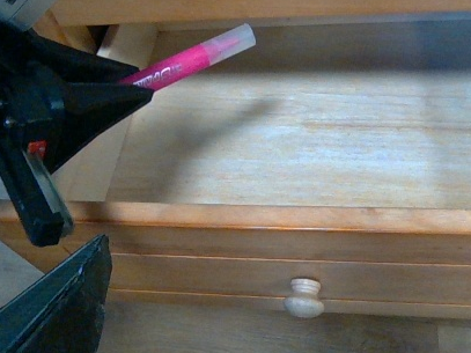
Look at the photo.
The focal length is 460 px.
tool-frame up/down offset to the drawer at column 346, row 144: 12.4 cm down
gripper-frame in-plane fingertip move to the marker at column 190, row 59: 4.9 cm to the left and 3.2 cm down
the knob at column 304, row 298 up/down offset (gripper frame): 14.5 cm down
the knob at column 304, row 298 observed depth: 27.1 cm
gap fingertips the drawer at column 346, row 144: 29.4 cm
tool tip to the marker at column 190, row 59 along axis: 20.7 cm
